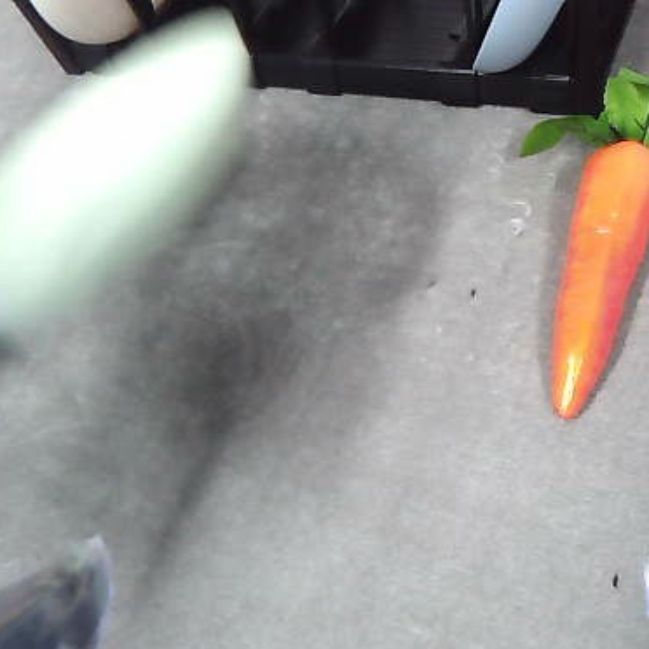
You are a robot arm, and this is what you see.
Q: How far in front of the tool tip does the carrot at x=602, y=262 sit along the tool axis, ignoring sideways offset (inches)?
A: around 9.9 inches
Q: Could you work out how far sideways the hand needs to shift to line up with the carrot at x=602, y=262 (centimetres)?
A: 10.1 centimetres to the right
